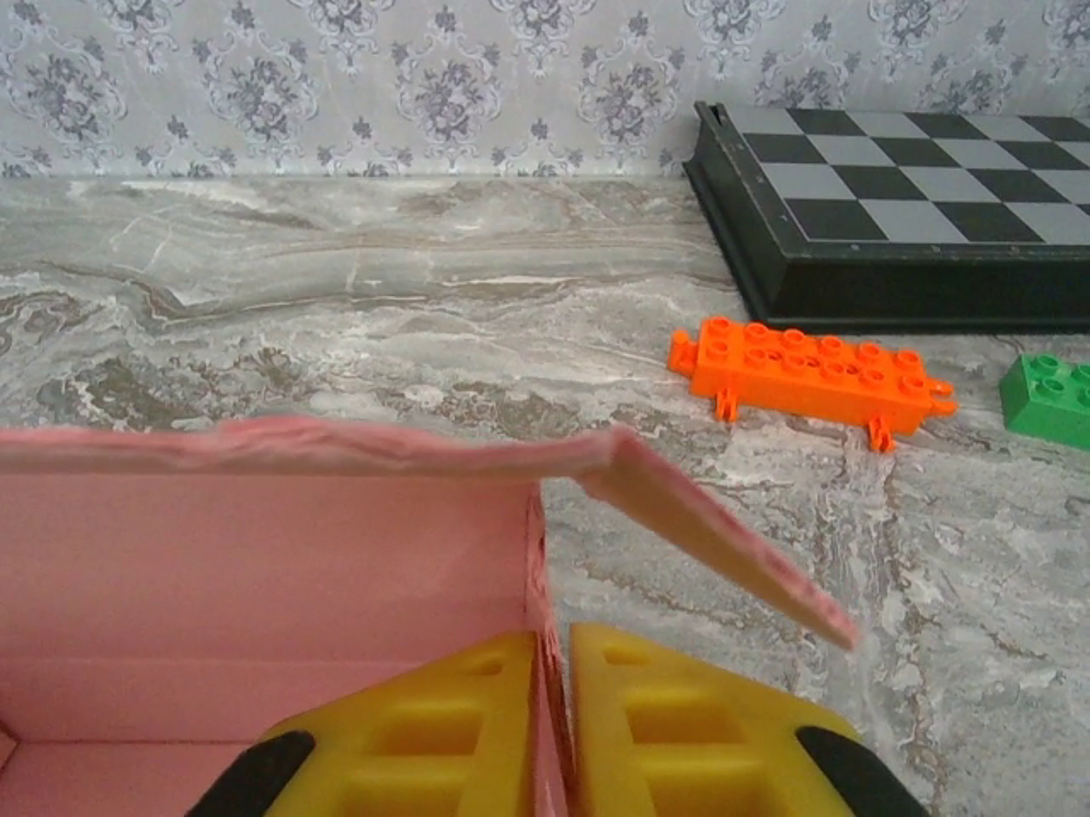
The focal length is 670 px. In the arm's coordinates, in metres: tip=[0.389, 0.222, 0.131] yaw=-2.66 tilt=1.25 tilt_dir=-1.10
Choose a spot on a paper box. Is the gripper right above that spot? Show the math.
Paper box: at (256, 545)
Going straight down, the gripper lands: below the picture
Offset right in the picture ~ -0.053 m
Offset up in the picture ~ 0.026 m
Picture right, in the arm's axes = (cos(yaw), sin(yaw)) = (cos(-2.66), sin(-2.66)) = (-0.886, -0.463)
Picture up, in the arm's axes = (-sin(yaw), cos(yaw)) = (0.463, -0.886)
Move = offset right * picture right + offset up * picture up = -0.053 * (-0.886, -0.463) + 0.026 * (0.463, -0.886) = (0.059, 0.002) m
Target = tip + move = (0.389, 0.222) + (0.059, 0.002) = (0.448, 0.224) m
Length of the move = sqrt(0.059**2 + 0.002**2) = 0.059 m
Lined up (within 0.02 m)? 0.059 >= 0.02, so no
